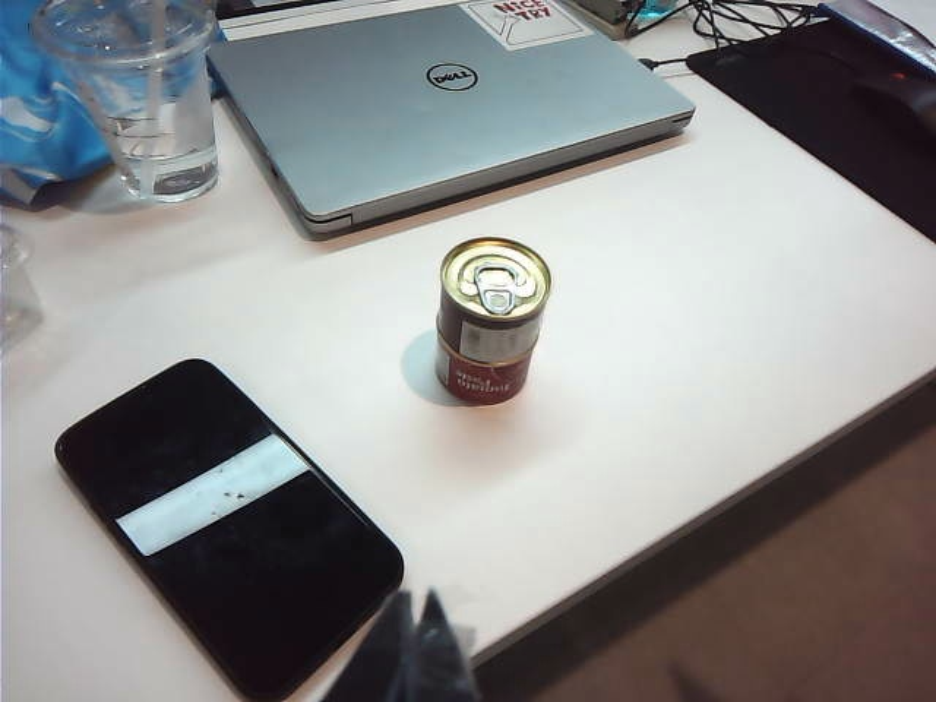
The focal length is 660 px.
Question: Looking at the image, is the phone @ (268, 562) situated on the gripper's left or right? Tell me briefly.
Answer: Relative to the end effector, the phone @ (268, 562) falls on the left.

Question: How far in the gripper's pointing direction does the phone @ (268, 562) lie beyond the fingertips? Tell me briefly.
Answer: Depth-wise, along the approach, the phone @ (268, 562) lies in front of the fingers by 141 mm.

